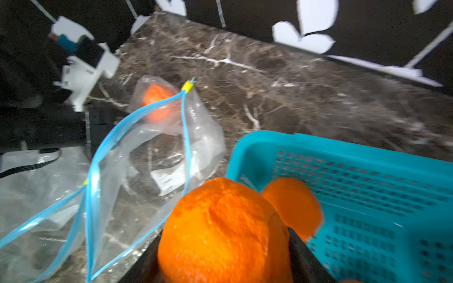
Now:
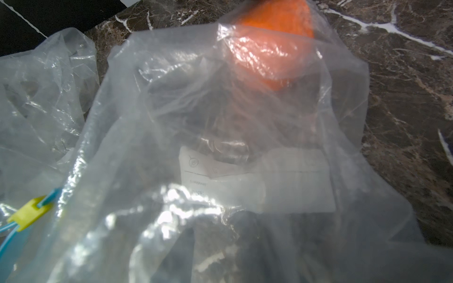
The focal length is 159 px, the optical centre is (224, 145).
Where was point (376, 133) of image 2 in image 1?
[223, 113]
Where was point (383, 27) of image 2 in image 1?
[224, 61]
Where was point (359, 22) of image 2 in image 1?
[214, 61]
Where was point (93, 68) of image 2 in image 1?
hidden
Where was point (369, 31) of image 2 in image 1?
[219, 64]
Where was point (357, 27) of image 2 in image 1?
[213, 64]
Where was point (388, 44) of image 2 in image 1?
[226, 69]
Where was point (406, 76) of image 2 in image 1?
[233, 84]
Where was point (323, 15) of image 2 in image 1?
[198, 61]
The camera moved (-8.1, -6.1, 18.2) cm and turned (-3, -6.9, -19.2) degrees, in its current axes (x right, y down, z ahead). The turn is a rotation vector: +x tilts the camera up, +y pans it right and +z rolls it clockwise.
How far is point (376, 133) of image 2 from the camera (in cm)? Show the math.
In image 1: (223, 113)
Lens distortion: small
Corrected for the turn = (223, 113) rotated by (3, 6.9, 19.2) degrees = (254, 109)
Parallax in x = 254 - 376 = -122 px
Pixels from centre = 254 - 224 = 30 px
Depth = (focal length · move right - pixels from centre · move ahead) / parallax = (159 · (-8.1) - 30 · 18.2) / (-122) = (-1287.9 - 546) / (-122) = -1833.9 / (-122) = 15.0 cm
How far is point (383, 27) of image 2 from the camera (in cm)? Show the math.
In image 1: (224, 61)
Lens distortion: small, but non-square pixels can throw off triangulation
Depth ≈ 19.4 cm
